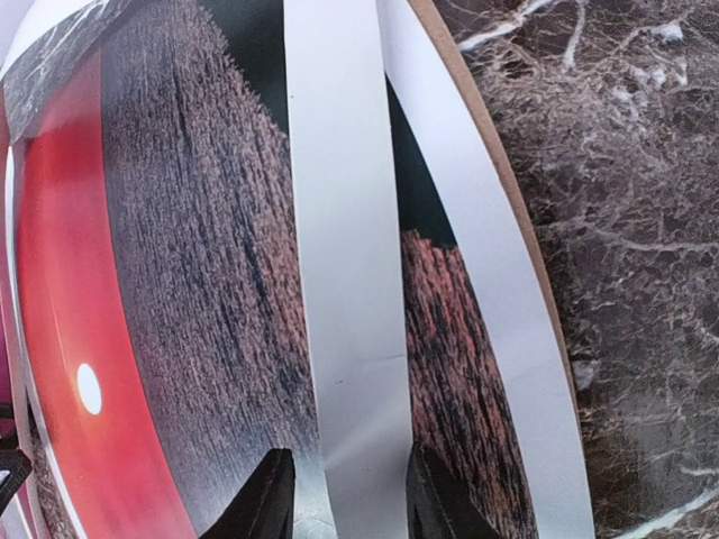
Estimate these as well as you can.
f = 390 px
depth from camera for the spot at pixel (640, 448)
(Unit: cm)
7.6 cm.
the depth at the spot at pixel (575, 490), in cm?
7.9 cm.
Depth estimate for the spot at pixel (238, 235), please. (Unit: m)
0.120 m.
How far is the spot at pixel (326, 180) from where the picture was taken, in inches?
4.0 in.
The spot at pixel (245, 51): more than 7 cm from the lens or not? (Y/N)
Y.
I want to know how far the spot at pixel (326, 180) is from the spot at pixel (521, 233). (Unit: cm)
5.3 cm.
